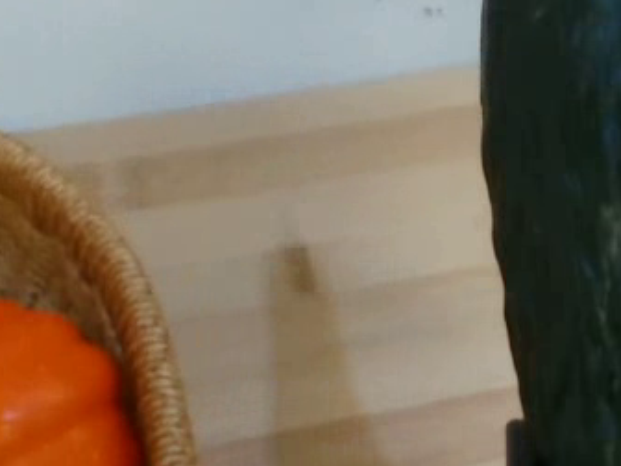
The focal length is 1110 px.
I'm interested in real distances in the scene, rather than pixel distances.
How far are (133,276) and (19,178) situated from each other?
0.185 ft

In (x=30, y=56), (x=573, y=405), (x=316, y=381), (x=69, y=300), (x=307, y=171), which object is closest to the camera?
(x=573, y=405)

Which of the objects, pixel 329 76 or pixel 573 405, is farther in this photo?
pixel 329 76

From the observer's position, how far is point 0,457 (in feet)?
0.938

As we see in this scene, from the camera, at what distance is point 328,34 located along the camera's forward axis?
48.0 centimetres

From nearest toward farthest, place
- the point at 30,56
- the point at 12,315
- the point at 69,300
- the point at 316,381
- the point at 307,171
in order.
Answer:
the point at 12,315 → the point at 69,300 → the point at 316,381 → the point at 307,171 → the point at 30,56

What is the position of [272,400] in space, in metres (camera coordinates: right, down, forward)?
(-0.013, 0.057, 0.378)

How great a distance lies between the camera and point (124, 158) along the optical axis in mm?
438

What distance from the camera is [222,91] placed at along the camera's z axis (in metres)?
0.465

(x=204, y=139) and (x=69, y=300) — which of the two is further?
(x=204, y=139)

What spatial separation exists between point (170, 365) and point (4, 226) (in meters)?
0.091

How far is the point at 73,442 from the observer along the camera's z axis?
292 mm

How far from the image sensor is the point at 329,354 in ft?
1.266

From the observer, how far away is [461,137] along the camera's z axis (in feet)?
1.421

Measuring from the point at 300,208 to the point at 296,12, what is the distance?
10.9 cm

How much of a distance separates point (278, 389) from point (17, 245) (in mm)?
95

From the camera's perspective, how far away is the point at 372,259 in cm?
40.5

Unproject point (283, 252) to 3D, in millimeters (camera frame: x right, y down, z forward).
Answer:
(-10, 7, 410)

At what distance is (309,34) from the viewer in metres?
0.480

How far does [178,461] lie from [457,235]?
15.9 cm

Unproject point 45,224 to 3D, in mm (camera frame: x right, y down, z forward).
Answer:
(-79, -2, 348)

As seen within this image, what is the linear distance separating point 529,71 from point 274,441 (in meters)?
0.243

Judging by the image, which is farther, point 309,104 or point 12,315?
point 309,104
